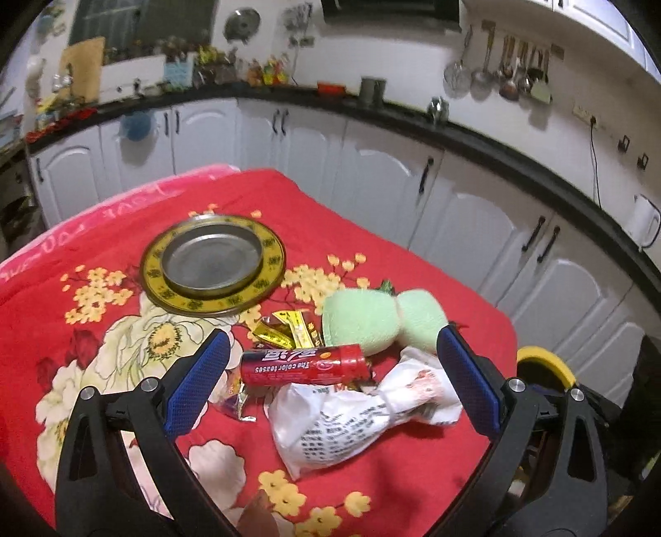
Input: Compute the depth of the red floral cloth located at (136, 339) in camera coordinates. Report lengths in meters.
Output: 0.189 meters
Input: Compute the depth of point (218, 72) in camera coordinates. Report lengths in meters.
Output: 1.319 meters
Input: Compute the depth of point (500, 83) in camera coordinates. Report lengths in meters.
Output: 0.763 meters
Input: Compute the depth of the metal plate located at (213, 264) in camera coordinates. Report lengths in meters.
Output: 0.300 meters
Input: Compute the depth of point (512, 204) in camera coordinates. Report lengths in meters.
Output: 0.587 meters
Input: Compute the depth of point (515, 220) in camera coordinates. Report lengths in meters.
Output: 0.598 meters
